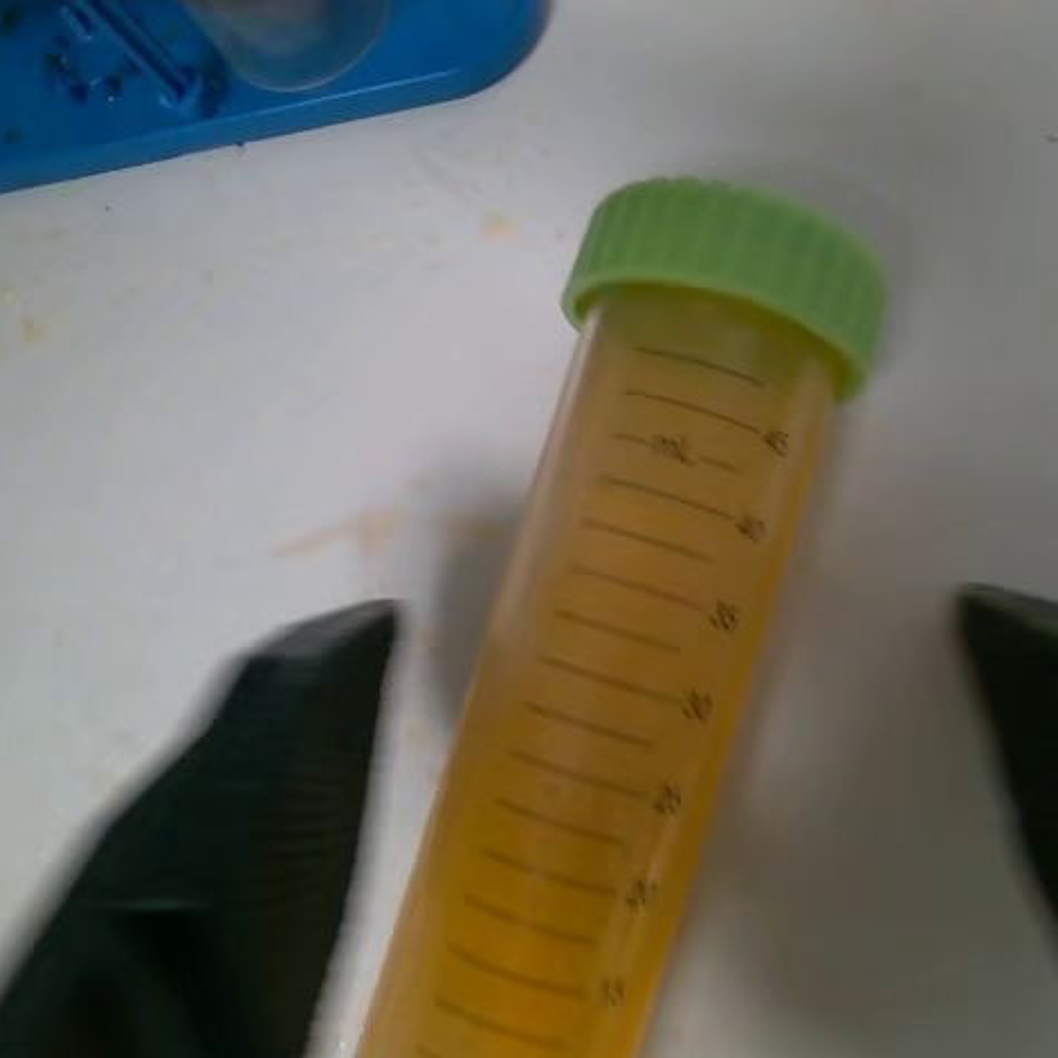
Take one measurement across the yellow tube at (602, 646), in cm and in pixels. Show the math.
Real span ≈ 3.1 cm
Endpoints: (490, 616), (752, 688)
Apparent span = √((752 - 490)² + (688 - 616)²) = 272 px
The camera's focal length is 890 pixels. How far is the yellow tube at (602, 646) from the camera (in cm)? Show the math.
Depth = focal length · real span / apparent span = 890 · 3.1 / 272 = 10.1 cm
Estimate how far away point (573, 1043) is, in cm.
9.0
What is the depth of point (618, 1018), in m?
0.092
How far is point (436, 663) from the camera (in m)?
0.120
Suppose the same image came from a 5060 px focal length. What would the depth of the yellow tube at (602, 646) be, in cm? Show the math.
Depth = focal length · real span / apparent span = 5060 · 3.1 / 272 = 57.7 cm
